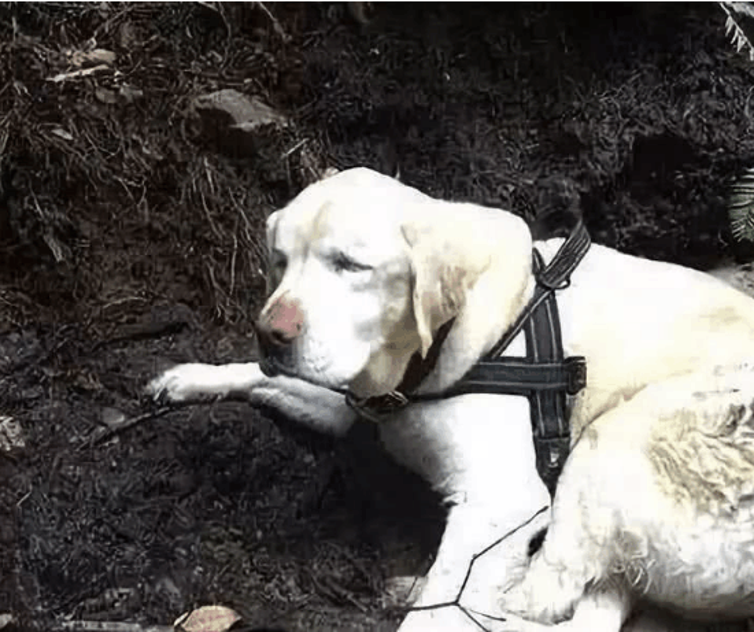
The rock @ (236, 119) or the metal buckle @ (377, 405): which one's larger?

The rock.

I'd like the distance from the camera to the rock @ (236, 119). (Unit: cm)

Approximately 255 cm.

